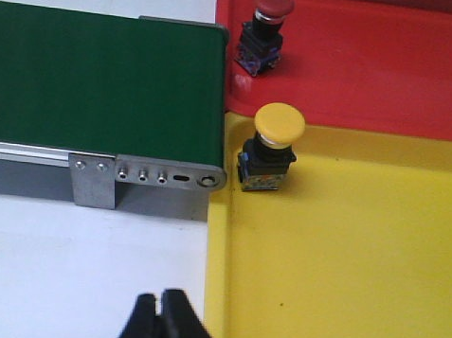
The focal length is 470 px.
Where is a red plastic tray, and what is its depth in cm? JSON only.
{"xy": [364, 65], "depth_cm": 49.7}
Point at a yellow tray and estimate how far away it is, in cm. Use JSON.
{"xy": [334, 294], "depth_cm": 35.5}
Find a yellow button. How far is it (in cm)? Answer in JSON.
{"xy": [280, 122], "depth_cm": 34.4}
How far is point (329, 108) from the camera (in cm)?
46.0
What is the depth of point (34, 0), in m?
0.525
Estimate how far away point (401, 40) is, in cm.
52.2
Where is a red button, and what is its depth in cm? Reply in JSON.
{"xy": [273, 1], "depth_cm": 42.4}
